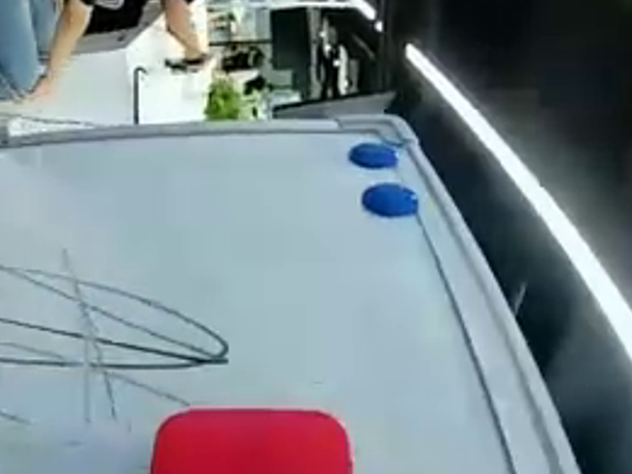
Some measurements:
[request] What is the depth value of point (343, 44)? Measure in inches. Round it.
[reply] 207 inches
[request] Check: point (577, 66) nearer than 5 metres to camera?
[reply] yes
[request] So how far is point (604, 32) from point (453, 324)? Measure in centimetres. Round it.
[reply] 258 centimetres
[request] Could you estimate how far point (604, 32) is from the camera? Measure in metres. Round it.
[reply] 2.10 metres
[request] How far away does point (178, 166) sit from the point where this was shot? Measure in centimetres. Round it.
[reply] 29 centimetres
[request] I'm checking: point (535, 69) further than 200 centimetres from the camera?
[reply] yes
